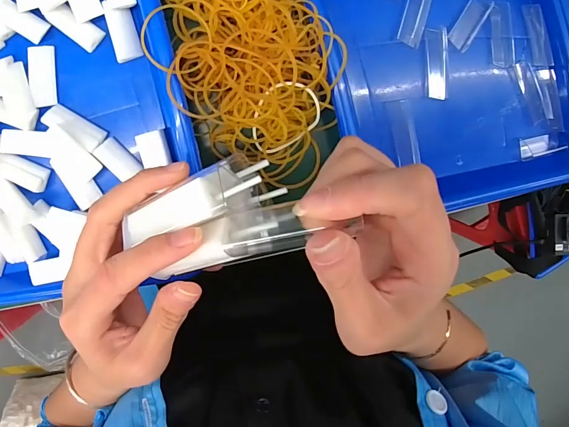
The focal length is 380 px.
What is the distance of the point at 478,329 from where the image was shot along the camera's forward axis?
12.86 inches

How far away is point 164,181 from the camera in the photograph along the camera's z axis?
0.530 ft

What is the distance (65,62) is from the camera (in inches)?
8.65

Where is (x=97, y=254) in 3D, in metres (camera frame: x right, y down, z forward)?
(-0.088, 0.019, 0.163)

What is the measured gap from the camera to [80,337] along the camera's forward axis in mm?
156

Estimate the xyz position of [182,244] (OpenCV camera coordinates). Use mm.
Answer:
(-39, 12, 140)

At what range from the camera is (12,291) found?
9.85 inches

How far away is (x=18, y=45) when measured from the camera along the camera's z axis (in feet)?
0.679

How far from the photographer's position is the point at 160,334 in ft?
0.547

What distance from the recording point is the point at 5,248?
0.230m

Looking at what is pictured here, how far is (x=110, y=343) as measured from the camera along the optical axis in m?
0.170

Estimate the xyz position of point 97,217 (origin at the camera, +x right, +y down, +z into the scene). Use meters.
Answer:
(-0.085, 0.001, 0.159)

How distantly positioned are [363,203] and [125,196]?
10.3 cm

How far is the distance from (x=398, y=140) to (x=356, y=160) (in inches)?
5.55
